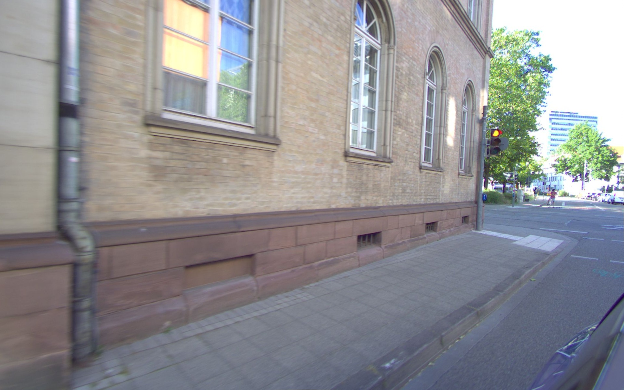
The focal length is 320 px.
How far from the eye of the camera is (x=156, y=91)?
109 inches

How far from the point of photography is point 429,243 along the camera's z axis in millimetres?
7404

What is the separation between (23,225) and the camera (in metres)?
1.88

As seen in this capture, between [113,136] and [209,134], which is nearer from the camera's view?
[113,136]

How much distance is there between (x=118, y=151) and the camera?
259 centimetres

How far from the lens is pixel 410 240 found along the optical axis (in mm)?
6751

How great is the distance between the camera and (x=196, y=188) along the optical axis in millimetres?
3102

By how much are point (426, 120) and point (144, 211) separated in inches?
302

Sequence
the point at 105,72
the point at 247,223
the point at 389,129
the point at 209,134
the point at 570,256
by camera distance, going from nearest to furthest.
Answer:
1. the point at 105,72
2. the point at 209,134
3. the point at 247,223
4. the point at 389,129
5. the point at 570,256

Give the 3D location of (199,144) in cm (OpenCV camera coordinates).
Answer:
(-104, -44, 311)

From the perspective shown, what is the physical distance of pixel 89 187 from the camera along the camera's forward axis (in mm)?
2423

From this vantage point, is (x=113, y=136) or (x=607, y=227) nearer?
(x=113, y=136)

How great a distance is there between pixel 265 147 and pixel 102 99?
166 cm

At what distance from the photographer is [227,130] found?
330cm

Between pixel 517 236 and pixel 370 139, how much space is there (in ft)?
21.6

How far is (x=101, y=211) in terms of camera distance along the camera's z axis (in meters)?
2.51

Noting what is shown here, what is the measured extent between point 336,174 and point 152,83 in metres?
2.80

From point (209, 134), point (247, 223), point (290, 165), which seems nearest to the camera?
point (209, 134)

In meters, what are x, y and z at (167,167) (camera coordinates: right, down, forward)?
(-1.25, -0.20, 2.88)

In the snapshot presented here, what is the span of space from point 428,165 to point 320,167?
12.7 feet

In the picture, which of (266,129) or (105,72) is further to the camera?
(266,129)

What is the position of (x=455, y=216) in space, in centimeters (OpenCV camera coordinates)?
(417, 68, 912)

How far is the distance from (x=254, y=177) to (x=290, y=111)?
0.99 metres
